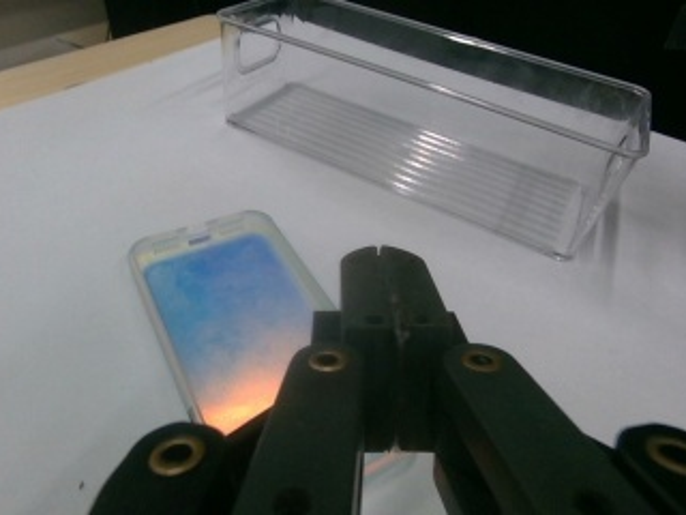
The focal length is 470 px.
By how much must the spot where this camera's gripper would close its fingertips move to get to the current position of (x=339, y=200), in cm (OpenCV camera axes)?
(-0.9, -4.2, 17.0)

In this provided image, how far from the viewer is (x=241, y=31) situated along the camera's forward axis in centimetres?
28.0

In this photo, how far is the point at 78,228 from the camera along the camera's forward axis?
234 mm

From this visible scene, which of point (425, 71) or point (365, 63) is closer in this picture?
point (365, 63)

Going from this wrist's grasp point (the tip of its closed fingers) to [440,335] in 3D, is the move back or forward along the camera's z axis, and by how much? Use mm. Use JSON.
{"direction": "back", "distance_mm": 41}

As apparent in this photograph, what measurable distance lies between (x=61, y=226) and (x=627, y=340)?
0.29 m

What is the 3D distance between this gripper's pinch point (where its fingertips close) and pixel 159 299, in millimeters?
131

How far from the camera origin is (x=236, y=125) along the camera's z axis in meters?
0.33

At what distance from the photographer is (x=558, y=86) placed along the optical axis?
30.0 cm

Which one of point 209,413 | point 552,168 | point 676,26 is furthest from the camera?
point 676,26

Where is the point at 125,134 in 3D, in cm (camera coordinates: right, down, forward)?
(-14.3, -8.1, 30.1)

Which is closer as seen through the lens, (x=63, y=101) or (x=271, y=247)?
(x=271, y=247)

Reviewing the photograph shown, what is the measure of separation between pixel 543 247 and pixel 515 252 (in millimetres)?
18

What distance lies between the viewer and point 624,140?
0.876ft

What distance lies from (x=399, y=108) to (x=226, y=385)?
6.96 inches

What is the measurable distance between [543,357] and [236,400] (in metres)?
0.14

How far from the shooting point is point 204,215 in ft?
0.84

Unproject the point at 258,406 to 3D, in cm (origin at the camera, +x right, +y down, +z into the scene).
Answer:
(-3.3, 5.8, 17.9)

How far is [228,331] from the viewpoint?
0.20 m

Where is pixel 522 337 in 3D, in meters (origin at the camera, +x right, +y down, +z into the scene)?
(0.086, 0.039, 0.226)

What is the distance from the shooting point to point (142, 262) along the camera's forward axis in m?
0.22

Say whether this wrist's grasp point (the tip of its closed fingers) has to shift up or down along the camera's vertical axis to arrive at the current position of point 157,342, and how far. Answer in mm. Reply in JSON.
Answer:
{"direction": "down", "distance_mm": 28}

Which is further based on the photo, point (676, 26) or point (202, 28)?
point (202, 28)

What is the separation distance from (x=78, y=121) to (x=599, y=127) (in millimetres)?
338

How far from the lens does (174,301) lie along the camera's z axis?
8.20 inches

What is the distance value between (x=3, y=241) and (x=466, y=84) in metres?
0.29

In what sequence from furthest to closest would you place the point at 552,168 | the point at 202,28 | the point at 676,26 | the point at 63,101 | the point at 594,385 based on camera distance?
1. the point at 202,28
2. the point at 63,101
3. the point at 676,26
4. the point at 552,168
5. the point at 594,385
